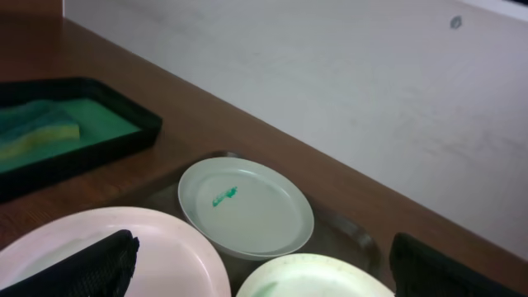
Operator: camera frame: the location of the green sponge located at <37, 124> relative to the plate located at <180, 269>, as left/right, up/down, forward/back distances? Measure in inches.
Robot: 8 inches to the left; 6 inches up; 3 inches forward
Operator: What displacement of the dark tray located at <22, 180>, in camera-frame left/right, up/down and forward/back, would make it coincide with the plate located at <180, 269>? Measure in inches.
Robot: 6 inches to the right; 3 inches down; 0 inches back
